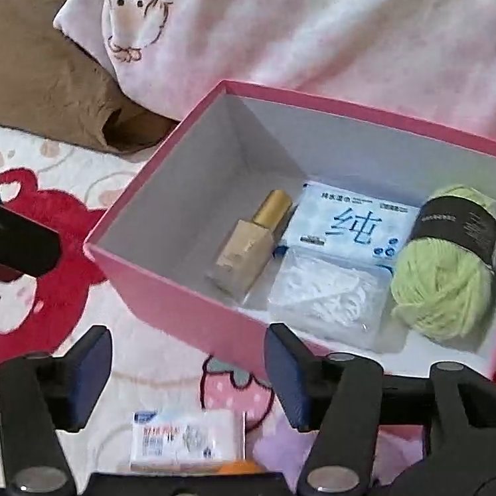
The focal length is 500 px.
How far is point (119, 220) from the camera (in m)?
0.37
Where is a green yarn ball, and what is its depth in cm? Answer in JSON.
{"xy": [447, 277], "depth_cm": 30.1}
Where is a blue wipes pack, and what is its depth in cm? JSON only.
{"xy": [350, 224], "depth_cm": 40.4}
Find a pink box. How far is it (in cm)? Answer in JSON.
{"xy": [125, 277], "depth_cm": 34.6}
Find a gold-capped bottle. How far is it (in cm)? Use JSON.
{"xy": [251, 244], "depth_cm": 39.9}
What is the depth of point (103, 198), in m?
0.52
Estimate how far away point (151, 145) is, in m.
0.56
